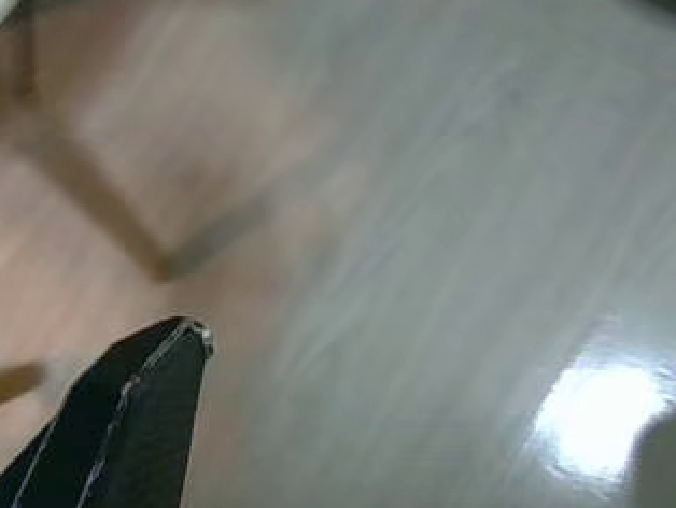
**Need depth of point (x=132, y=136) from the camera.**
32.5 inches

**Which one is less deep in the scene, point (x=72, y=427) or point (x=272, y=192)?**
point (x=72, y=427)

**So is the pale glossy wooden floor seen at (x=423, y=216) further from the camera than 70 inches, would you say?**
no

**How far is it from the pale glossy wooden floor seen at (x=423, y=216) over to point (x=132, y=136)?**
11.1 inches

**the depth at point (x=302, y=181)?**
30.9 inches

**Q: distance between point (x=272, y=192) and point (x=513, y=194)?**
8.4 inches

